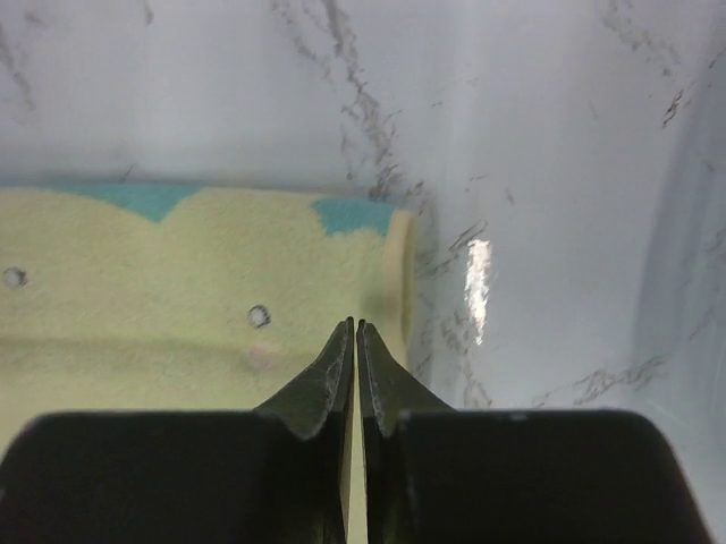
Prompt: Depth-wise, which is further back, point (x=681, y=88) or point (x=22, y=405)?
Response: point (x=22, y=405)

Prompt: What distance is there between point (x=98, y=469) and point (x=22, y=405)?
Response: 0.223 m

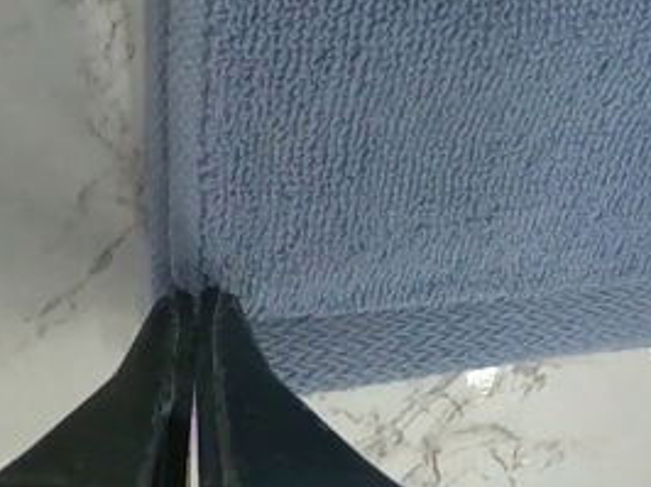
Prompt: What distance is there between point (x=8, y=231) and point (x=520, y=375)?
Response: 0.109 m

